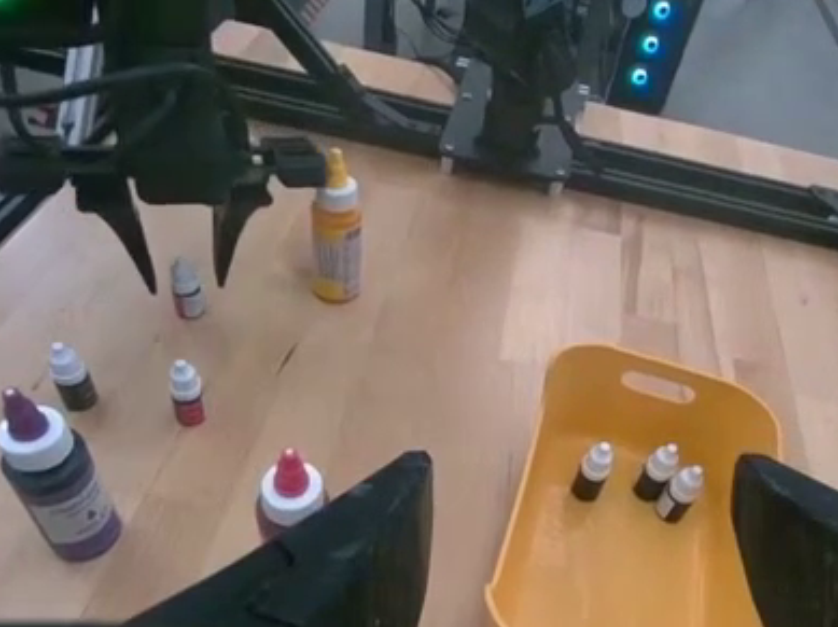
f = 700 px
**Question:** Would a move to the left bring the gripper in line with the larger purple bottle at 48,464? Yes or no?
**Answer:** yes

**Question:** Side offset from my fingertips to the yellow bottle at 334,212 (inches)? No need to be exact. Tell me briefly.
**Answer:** My estimate is 5 inches left.

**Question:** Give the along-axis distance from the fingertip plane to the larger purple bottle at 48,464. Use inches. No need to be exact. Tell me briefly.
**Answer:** About 7 inches, forward only.

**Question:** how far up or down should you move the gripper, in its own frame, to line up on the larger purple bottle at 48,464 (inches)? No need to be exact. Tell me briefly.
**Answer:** You'd move 4 inches down.

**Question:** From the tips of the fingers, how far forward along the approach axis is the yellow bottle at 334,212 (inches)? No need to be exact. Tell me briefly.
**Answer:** Estimated 15 inches.

